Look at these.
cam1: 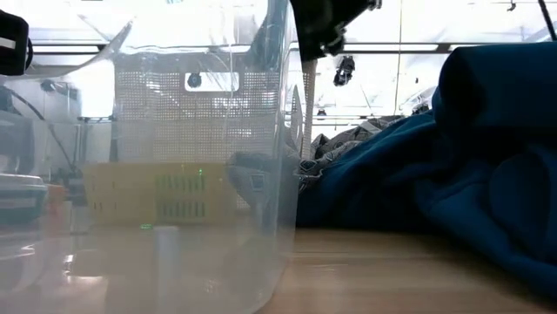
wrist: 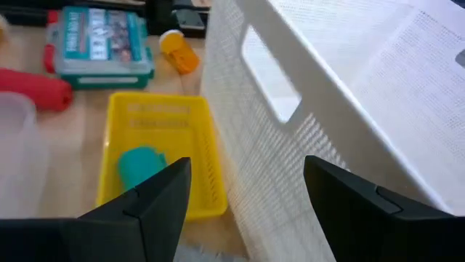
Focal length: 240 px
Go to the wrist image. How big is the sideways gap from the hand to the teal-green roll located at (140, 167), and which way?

My estimate is 102 mm to the left.

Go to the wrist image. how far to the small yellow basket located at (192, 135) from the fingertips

The small yellow basket located at (192, 135) is 225 mm away.

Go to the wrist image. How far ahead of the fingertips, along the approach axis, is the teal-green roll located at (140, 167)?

About 116 mm.

